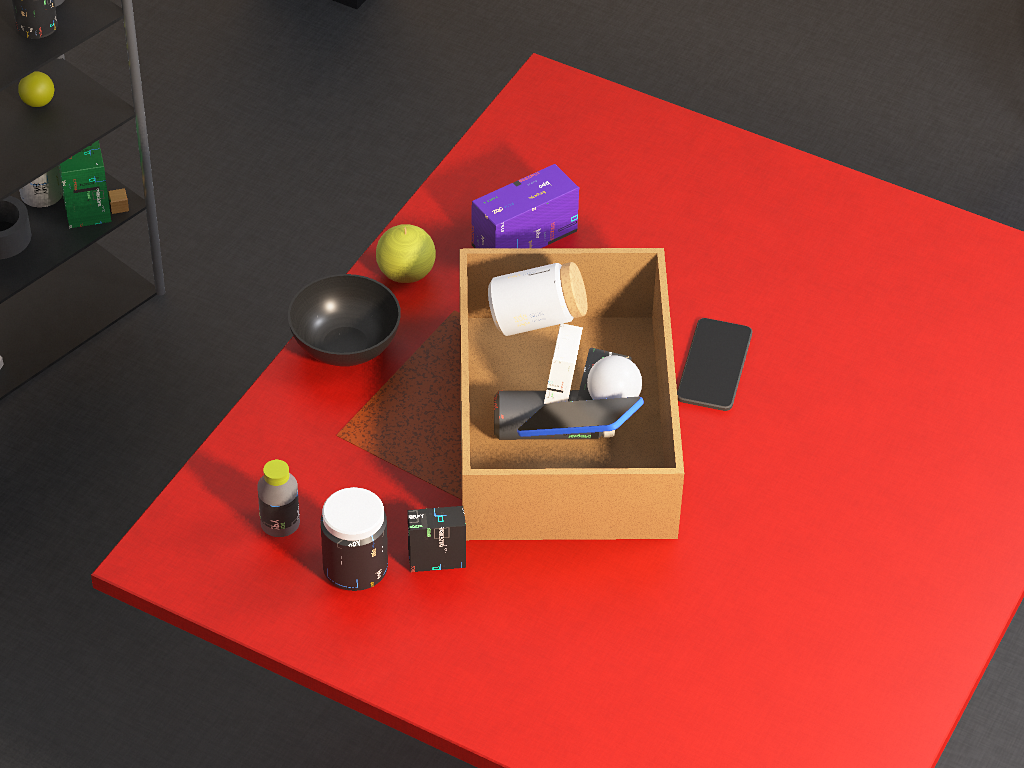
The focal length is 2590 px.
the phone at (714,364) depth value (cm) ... 331
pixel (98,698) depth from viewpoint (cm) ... 386
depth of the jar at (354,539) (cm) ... 299
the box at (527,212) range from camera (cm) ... 340
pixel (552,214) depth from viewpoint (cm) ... 343
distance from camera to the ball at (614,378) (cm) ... 313
